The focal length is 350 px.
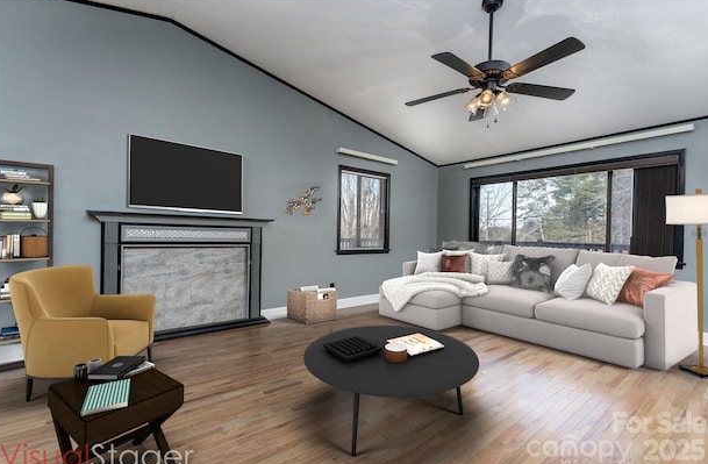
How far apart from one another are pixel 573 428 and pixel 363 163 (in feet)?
14.1

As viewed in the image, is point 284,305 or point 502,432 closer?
point 502,432

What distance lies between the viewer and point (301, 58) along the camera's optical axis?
157 inches

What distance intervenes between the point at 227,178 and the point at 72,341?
2353mm

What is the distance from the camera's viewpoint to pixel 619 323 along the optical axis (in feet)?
9.45

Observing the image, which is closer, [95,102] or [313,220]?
[95,102]

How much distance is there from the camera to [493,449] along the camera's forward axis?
70.1 inches

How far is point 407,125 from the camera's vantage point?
5.13m

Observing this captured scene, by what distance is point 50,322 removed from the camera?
7.22ft

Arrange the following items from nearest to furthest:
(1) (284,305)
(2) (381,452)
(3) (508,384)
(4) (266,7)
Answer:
(2) (381,452) < (3) (508,384) < (4) (266,7) < (1) (284,305)

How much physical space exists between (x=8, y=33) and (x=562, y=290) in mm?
5577

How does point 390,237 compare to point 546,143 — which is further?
point 390,237

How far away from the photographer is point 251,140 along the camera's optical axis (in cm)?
436

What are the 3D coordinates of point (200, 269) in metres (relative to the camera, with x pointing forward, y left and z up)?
(3.93, 1.72, -0.42)

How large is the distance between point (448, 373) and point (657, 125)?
163 inches

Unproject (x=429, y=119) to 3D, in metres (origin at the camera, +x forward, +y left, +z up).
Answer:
(4.85, -1.06, 1.57)

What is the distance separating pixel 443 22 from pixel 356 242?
327cm

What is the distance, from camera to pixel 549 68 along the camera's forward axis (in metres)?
3.35

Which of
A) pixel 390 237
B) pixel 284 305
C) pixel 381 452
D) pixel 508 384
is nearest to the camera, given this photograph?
pixel 381 452

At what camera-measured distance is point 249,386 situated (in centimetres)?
250

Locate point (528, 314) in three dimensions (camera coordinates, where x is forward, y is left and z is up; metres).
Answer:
(3.50, -1.79, -0.84)

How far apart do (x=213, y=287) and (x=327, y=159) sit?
2318mm

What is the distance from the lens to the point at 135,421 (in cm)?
146
